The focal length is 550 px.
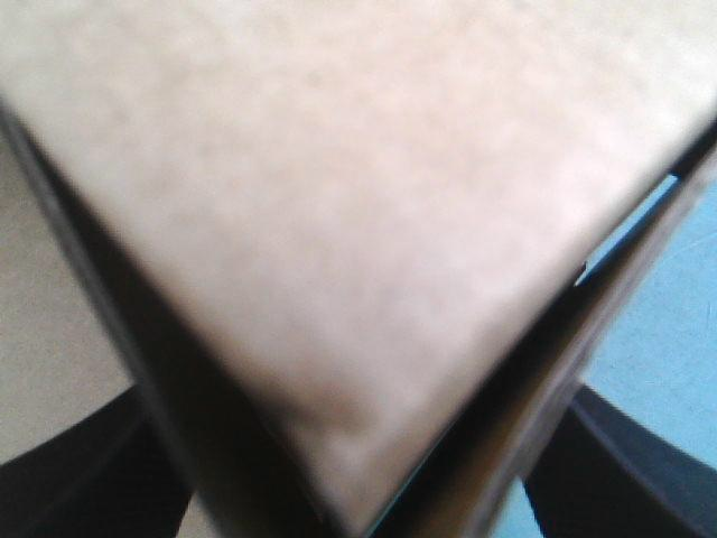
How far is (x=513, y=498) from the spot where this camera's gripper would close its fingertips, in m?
0.114

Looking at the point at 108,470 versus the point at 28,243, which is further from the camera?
the point at 28,243

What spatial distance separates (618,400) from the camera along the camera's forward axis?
21.8 centimetres

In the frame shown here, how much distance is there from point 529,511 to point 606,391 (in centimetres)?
5.6

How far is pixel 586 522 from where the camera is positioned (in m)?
0.087

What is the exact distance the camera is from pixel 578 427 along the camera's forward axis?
0.296ft

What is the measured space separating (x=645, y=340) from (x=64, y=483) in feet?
0.721

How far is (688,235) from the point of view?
24.3 cm

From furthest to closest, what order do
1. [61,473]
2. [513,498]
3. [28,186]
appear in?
[28,186]
[513,498]
[61,473]

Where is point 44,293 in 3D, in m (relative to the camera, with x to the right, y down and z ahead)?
(-0.137, 0.022, 0.244)

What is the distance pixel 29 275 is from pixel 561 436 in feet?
0.773

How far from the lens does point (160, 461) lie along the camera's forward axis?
0.094 metres

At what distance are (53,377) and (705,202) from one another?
29.0 centimetres

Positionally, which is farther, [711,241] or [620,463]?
[711,241]

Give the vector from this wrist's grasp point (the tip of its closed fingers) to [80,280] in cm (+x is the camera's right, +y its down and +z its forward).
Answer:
(-12.3, -1.6, 12.3)

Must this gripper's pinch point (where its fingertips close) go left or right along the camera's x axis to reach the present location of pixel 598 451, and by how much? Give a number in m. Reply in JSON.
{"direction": "right", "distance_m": 0.035}

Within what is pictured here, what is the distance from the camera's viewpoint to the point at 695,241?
9.51 inches

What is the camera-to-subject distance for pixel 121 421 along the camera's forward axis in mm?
87

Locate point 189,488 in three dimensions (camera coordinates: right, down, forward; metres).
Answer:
(-0.033, 0.048, 0.109)

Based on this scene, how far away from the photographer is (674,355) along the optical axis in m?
0.223

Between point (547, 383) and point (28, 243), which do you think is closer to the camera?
point (547, 383)

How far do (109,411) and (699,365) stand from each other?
0.723 ft

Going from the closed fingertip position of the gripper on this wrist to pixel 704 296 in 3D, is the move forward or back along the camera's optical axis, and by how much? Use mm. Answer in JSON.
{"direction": "forward", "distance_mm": 110}

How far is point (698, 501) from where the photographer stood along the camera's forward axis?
6.8cm

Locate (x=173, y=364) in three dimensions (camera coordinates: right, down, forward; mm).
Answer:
(-35, 23, 105)

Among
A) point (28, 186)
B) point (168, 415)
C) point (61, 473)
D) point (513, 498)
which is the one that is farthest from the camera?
point (28, 186)

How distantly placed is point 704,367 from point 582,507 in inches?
6.57
